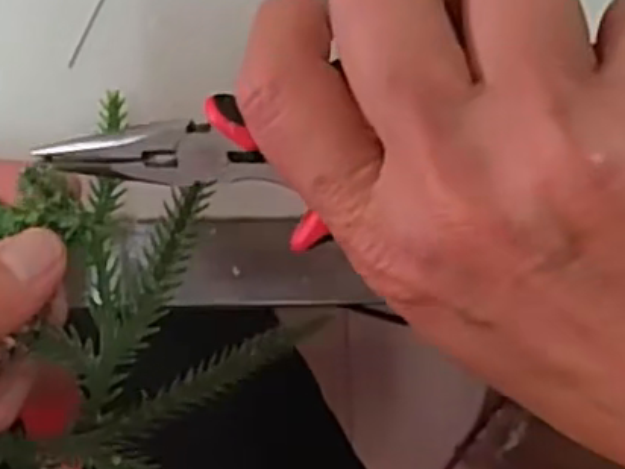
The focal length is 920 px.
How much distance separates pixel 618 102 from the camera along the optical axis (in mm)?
167

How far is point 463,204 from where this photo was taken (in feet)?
0.580

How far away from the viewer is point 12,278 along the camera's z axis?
0.679 ft

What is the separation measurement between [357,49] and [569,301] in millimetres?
62

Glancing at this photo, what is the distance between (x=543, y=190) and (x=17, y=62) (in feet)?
0.661

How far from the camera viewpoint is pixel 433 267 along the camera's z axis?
0.186 meters

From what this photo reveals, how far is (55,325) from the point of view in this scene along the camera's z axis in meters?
0.235

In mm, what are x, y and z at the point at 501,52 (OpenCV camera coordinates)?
(35, -35, 178)

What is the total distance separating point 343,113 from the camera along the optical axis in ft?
0.618

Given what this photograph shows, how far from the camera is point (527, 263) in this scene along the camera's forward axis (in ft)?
0.582

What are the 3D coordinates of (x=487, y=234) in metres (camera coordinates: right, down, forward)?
(0.032, 0.000, 0.177)

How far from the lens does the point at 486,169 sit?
174 millimetres

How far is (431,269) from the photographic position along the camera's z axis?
0.612 feet

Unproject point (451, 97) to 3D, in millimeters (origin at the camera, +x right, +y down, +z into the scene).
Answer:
(26, -26, 178)
